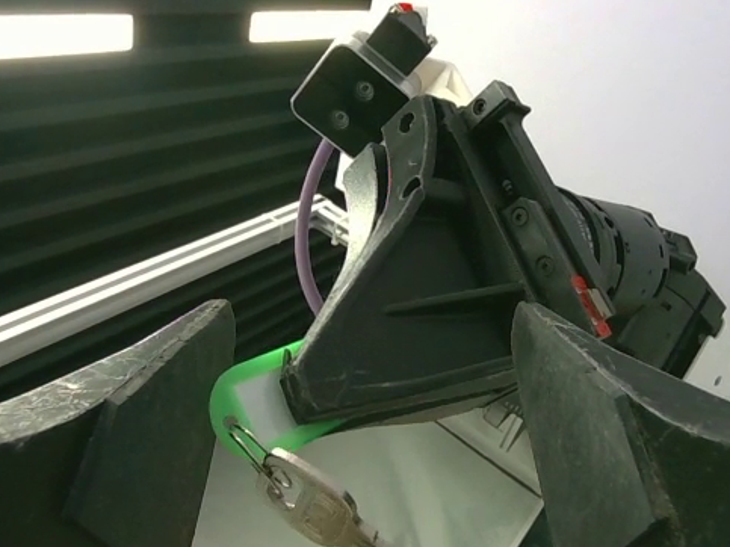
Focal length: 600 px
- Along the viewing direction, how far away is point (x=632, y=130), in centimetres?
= 56.3
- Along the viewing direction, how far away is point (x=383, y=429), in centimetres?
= 342.0
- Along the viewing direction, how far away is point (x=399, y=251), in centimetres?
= 17.5
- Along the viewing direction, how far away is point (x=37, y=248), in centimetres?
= 218.9
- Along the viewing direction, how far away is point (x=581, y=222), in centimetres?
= 21.9
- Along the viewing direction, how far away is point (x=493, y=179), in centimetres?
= 20.1
